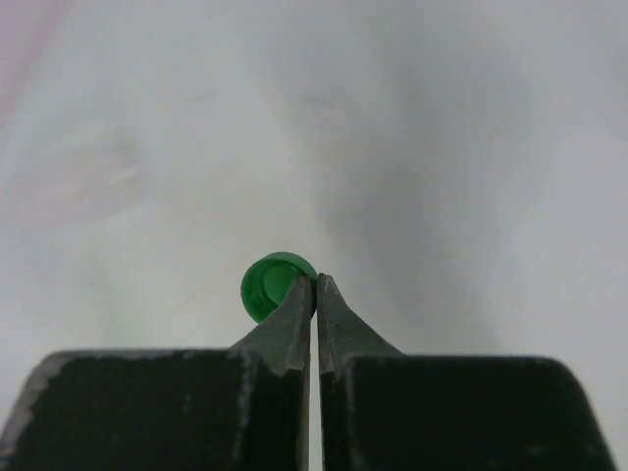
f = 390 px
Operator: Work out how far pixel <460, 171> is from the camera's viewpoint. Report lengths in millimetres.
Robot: Depth: 218 millimetres.
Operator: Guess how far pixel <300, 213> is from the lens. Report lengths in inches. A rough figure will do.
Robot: 11 inches or so.
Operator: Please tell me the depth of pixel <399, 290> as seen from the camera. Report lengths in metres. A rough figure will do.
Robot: Around 0.25 metres.
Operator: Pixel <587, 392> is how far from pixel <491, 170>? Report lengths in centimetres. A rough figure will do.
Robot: It comes to 13 centimetres.
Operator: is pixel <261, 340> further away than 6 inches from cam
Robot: no
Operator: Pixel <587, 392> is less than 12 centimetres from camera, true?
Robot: no
